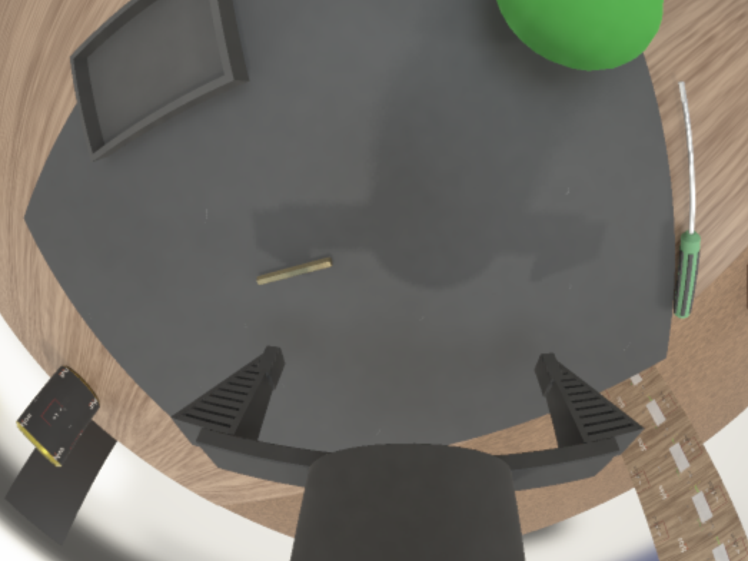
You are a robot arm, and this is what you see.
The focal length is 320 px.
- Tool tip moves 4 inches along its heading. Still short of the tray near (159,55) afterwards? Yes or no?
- no
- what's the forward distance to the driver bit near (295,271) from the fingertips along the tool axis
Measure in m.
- 0.039 meters
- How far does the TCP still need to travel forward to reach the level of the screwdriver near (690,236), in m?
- 0.034 meters
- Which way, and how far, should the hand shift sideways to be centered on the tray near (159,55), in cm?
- 11.6 centimeters to the left
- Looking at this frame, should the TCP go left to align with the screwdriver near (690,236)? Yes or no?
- no
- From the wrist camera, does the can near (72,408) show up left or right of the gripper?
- left
